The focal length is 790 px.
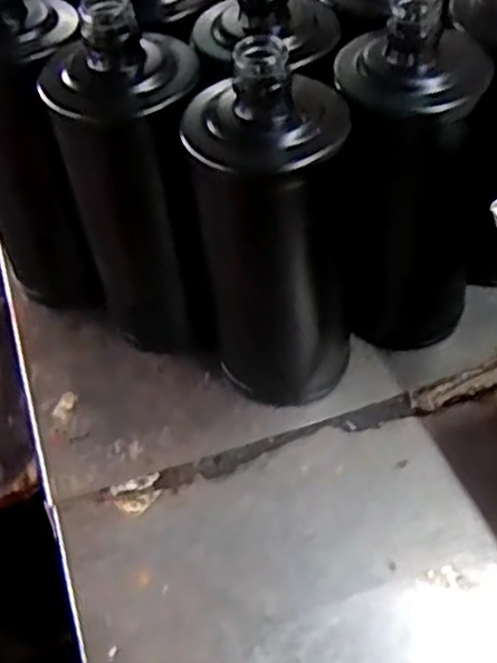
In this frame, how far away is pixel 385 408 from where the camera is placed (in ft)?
1.498

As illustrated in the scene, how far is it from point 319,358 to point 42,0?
0.820 feet

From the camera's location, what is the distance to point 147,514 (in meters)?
0.425

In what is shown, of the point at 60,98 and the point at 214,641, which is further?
the point at 60,98

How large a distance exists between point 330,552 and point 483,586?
0.079m

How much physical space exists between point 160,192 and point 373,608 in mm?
250

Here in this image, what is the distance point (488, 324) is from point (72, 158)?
26.2cm

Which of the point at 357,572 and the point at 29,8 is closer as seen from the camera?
the point at 357,572

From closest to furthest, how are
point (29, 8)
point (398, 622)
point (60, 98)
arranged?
point (398, 622) < point (60, 98) < point (29, 8)

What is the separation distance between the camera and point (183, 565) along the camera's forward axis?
399mm

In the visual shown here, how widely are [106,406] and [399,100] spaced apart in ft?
0.783

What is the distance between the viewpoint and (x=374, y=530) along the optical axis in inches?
15.79

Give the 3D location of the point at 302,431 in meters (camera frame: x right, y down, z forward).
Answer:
(0.032, 0.059, 0.454)

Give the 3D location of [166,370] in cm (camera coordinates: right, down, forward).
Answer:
(-4.9, 2.6, 49.1)

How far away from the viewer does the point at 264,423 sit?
45.9 cm

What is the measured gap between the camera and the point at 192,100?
0.388 meters

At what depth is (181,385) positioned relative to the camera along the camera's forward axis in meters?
0.483

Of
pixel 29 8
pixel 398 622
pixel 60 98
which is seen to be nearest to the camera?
pixel 398 622

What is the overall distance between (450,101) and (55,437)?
0.282 meters

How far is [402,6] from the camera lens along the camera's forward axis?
0.377 m

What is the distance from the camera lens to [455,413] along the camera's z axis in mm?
449

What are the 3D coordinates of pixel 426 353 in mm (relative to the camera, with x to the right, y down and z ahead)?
(111, 15, 483)
